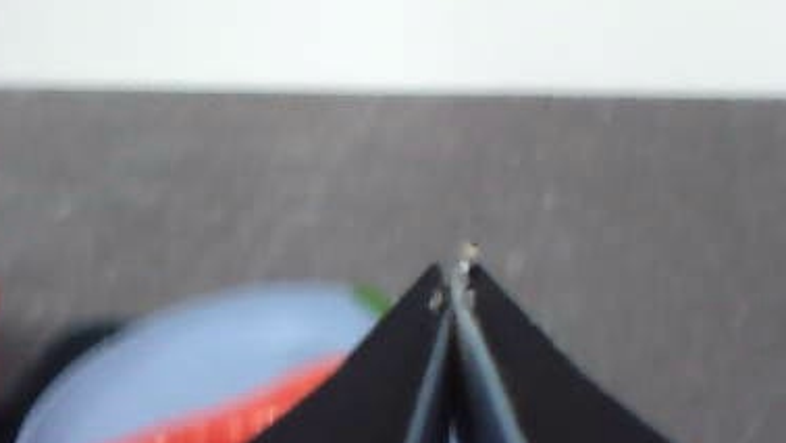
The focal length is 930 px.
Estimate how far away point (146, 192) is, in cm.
67.5
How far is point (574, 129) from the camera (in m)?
0.743
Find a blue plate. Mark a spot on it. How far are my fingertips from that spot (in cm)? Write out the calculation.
Where the fingertips would meet: pixel (460, 332), depth ≈ 12.3 cm
Blue plate: pixel (202, 350), depth ≈ 48.3 cm
Ahead = object depth − fingertip depth = 48.3 − 12.3 = 36.0 cm
Right of the fingertips ≈ -13.0 cm
Down from the fingertips ≈ 9.5 cm
Straight-line distance = √(ahead² + right² + down²) = √(36.0² + (-13.0)² + 9.5²) = 39.4 cm
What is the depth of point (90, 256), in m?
0.603
